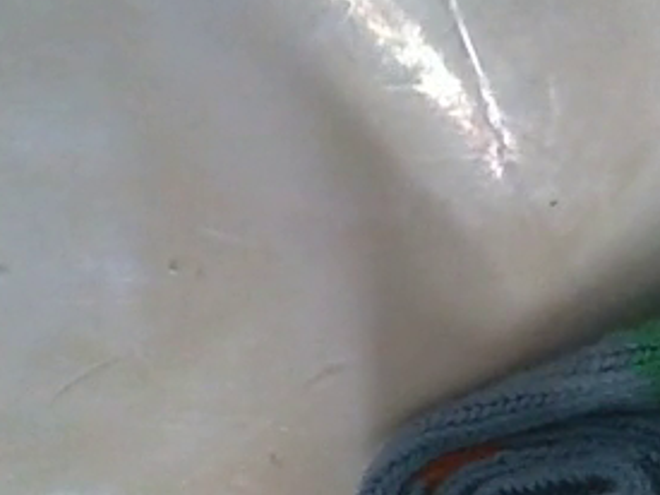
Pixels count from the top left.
Query: Give me the depth of the surface at (265, 296).
Result: 0.079m
Query: How much distance lies between the surface at (193, 272) and the surface at (406, 279), point to point?
Result: 0.018m
Query: how far is the surface at (183, 87) from the surface at (265, 296) in real life
Result: 0.019m
Query: please estimate depth for the surface at (406, 279)
Result: 0.082m
